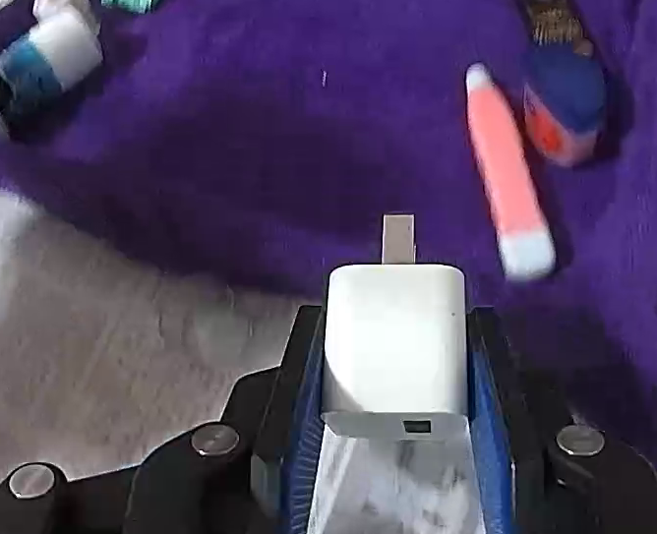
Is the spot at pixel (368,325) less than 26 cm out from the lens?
yes
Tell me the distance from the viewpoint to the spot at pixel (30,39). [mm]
250
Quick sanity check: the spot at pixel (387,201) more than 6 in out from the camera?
yes
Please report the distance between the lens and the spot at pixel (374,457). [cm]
17.6
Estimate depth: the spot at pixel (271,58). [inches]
10.1
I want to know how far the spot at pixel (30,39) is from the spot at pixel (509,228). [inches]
9.1
